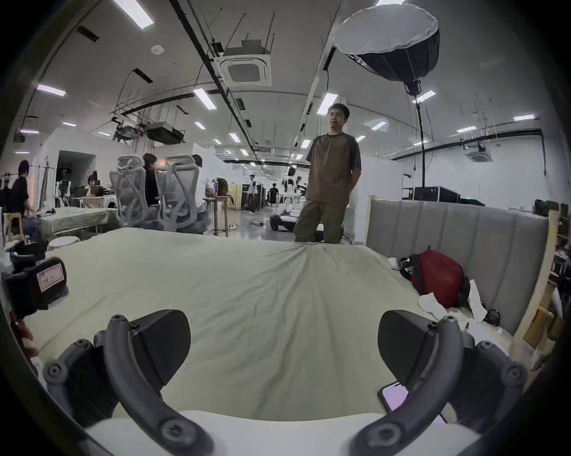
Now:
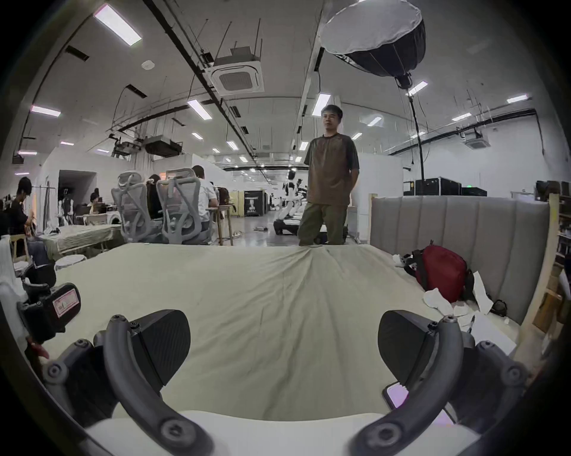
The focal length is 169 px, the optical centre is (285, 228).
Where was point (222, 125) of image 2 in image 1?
[226, 116]
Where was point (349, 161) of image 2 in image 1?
[351, 161]
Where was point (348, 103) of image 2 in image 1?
[354, 105]
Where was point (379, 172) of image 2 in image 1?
[379, 176]
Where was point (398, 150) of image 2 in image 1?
[400, 155]
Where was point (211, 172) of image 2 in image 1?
[210, 162]
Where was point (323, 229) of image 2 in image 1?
[320, 227]
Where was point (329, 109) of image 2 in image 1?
[336, 107]
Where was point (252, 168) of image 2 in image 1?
[253, 162]
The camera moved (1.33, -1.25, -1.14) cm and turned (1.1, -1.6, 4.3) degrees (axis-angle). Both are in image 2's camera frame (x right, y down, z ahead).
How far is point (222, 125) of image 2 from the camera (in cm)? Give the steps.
Match in image 1: (226, 116)
Lens distortion: too large to triangulate
Depth by eye ≈ 594.9 cm
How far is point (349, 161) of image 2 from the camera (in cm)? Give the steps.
Match in image 1: (351, 161)
Lens distortion: too large to triangulate
Depth by eye ≈ 126.3 cm
